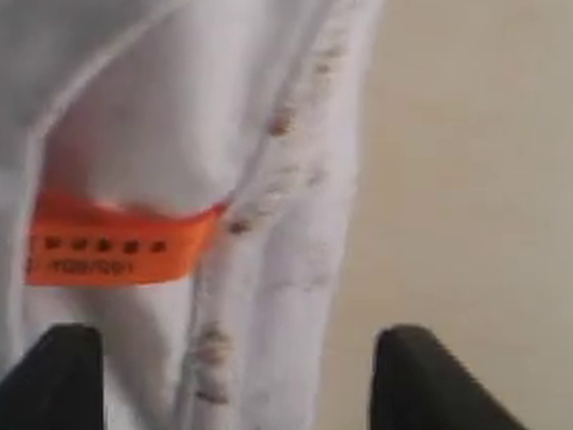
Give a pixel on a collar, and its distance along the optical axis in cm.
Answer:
(292, 125), 20.1 cm

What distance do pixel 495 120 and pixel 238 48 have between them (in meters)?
0.061

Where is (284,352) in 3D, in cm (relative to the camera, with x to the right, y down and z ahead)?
(-0.1, 2.8, 21.4)

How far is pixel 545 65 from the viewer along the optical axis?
220mm

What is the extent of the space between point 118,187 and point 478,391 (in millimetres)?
105

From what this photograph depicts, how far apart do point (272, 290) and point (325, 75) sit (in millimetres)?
45

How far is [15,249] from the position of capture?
0.192 m

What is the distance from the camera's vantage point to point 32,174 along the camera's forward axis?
0.621 feet

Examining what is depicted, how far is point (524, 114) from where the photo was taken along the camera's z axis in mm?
221

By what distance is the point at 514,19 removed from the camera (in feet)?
0.708

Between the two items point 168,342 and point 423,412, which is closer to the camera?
point 423,412

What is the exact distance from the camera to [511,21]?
0.216 meters

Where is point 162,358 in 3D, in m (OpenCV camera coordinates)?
(-0.025, 0.029, 0.208)

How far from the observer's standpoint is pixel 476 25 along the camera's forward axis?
21.4cm

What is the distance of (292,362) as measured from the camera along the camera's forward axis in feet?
0.706

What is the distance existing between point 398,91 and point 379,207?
0.025 metres

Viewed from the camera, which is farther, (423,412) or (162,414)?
(162,414)

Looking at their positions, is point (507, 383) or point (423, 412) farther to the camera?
point (507, 383)
